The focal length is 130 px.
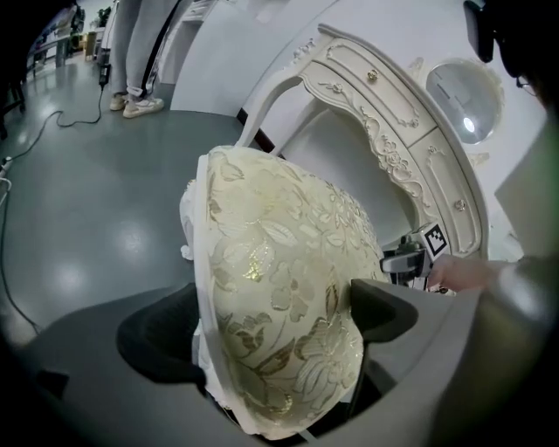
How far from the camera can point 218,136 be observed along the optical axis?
765 mm

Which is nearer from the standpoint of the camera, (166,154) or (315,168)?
(166,154)

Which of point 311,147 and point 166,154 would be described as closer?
point 166,154

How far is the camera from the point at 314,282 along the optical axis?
0.099 m

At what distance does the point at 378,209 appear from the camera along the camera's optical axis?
2.116 feet

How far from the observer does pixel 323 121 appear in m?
0.617

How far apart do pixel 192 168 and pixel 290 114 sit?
2.389 feet

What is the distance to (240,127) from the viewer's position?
0.984 m

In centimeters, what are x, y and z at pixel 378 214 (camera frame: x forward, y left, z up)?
(65.3, -57.7, 4.4)

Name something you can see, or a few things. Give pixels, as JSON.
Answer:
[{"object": "person", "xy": [132, 53]}, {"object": "cushion", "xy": [279, 289]}]

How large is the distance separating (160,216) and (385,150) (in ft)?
2.550

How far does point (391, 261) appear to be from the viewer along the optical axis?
0.176 metres

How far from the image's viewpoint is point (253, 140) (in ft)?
3.237

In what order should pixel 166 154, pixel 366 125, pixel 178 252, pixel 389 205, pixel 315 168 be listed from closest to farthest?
pixel 366 125 < pixel 178 252 < pixel 166 154 < pixel 389 205 < pixel 315 168

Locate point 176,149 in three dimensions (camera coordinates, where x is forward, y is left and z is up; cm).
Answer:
(53.3, 52.8, 37.7)

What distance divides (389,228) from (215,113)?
5.019 feet

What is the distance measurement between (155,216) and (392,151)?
2.636 ft

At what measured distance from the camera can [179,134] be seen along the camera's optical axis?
1.873 ft
